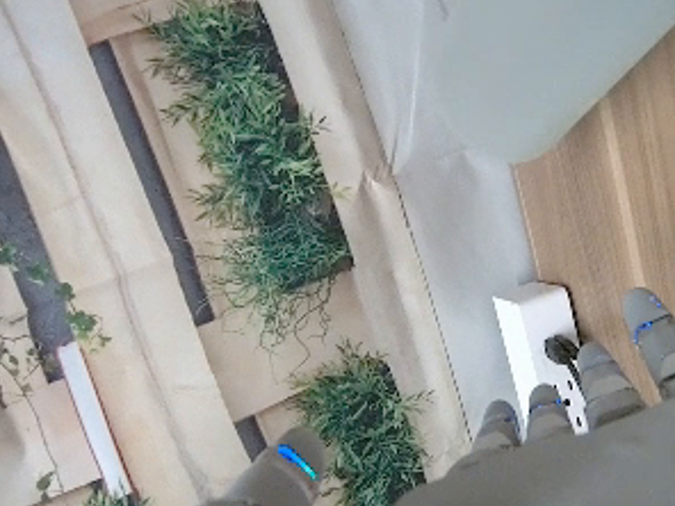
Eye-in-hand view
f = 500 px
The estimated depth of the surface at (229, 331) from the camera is 43.9 cm.
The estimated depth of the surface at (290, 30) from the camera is 44.8 cm.
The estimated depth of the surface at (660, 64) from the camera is 21.7 cm.
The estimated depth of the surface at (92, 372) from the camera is 44.5 cm.
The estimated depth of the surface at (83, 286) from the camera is 45.2 cm.
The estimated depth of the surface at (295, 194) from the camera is 44.0 cm.
